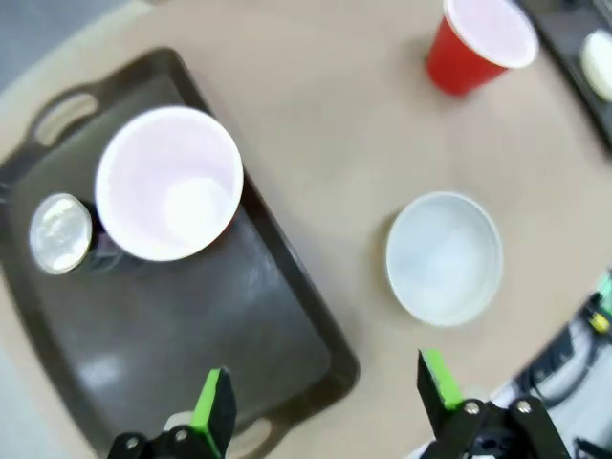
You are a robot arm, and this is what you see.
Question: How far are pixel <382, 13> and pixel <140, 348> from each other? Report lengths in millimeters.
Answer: 443mm.

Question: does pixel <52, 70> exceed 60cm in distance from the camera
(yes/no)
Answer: No.

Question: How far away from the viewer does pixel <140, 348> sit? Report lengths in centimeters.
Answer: 29.8cm.

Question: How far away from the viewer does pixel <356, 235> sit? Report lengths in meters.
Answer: 0.328m.

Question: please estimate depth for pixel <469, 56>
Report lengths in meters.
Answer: 0.244m.

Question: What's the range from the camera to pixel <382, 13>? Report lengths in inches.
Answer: 12.9in.

